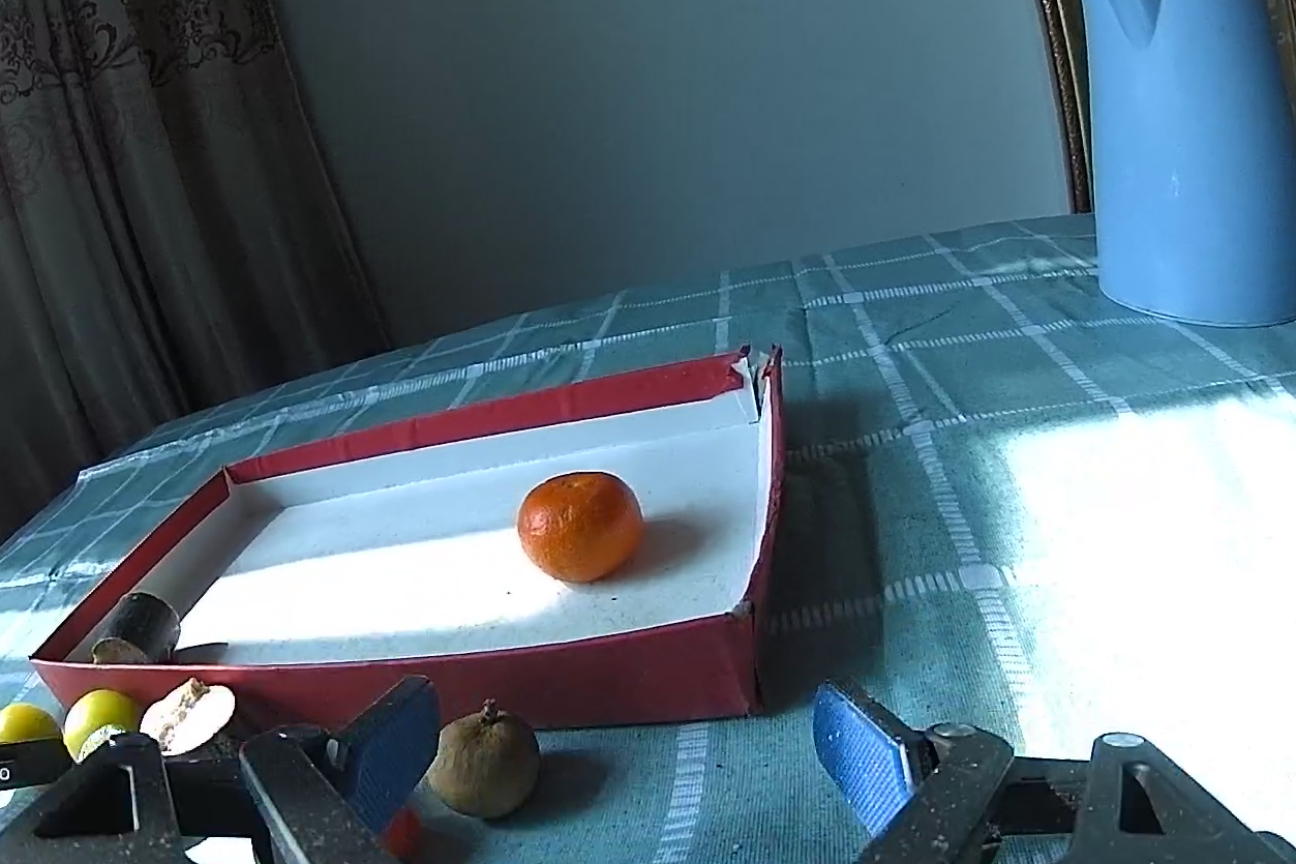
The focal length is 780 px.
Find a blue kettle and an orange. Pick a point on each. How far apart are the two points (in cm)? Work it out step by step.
Blue kettle: at (1202, 213), depth ≈ 31.3 cm
Orange: at (581, 522), depth ≈ 26.6 cm
Gap across the image ≈ 36.8 cm
Depth gap = 31.3 - 26.6 = 4.7 cm
Distance = √(gap across the image² + depth gap²) = √(36.8² + 4.7²) = 37.1 cm
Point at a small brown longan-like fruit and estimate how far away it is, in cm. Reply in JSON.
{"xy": [483, 770], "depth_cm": 18.6}
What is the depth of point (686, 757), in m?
0.196
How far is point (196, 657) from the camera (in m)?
0.301
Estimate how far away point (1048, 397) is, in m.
0.308
